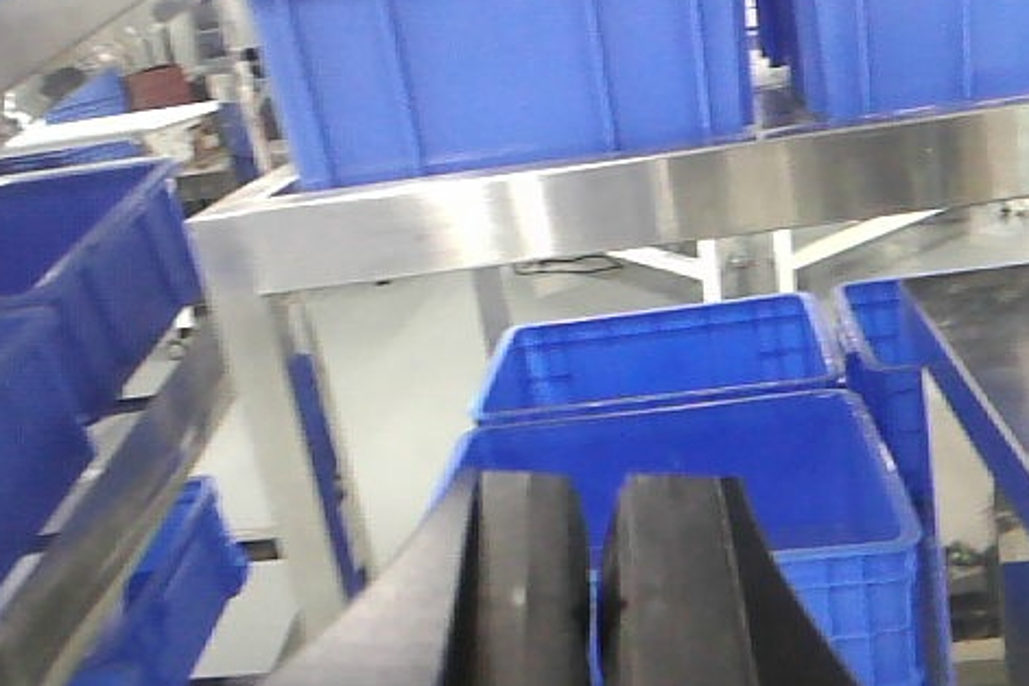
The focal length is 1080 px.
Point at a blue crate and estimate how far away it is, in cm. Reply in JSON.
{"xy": [398, 40], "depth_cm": 71.9}
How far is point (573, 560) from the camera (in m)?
0.103
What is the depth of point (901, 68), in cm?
71.6
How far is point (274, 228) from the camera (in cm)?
72.1
